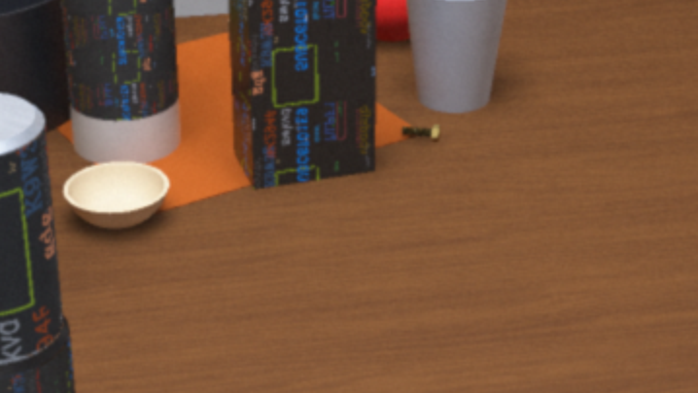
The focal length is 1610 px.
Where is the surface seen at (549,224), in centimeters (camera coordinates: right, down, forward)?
(15.0, 2.1, 121.1)

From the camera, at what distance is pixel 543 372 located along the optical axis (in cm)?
104.6

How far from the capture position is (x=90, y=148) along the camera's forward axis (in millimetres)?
1291

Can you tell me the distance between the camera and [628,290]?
3.711 feet

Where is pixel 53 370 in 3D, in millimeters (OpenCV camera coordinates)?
(-149, 88, 819)

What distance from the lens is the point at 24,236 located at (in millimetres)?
772

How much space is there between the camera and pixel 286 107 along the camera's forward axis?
4.034ft

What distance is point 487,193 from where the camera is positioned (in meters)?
1.25

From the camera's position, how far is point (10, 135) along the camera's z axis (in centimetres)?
75.2

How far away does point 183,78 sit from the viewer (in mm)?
1434

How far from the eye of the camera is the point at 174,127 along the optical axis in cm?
130.4
